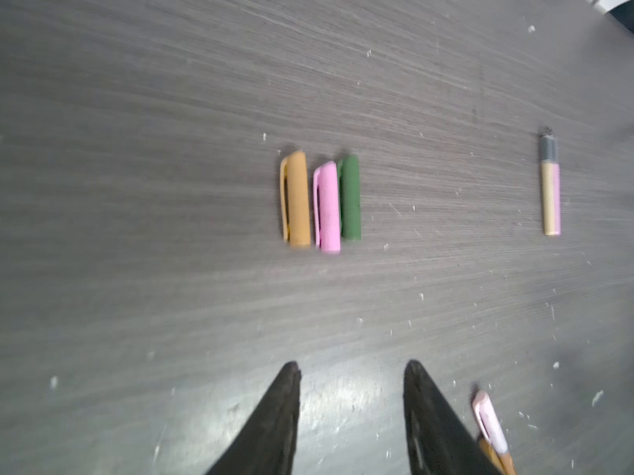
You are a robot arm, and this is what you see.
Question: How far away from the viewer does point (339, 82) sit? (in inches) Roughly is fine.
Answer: 8 inches.

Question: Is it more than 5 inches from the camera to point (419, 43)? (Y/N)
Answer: Y.

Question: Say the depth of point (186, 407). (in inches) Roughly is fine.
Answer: 6 inches.

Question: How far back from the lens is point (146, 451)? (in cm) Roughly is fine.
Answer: 16 centimetres.

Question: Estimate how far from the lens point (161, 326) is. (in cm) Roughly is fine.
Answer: 16 centimetres.

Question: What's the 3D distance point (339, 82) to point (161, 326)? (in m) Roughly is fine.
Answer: 0.19 metres.

